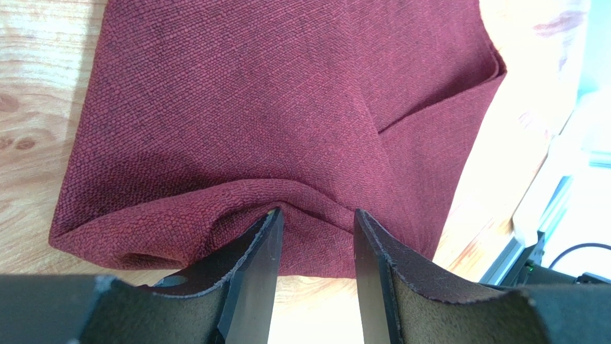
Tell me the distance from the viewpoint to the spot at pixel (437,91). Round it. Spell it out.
twenty-three centimetres
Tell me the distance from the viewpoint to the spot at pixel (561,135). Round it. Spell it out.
fifty centimetres
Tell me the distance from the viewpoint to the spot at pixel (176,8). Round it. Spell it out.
eleven centimetres
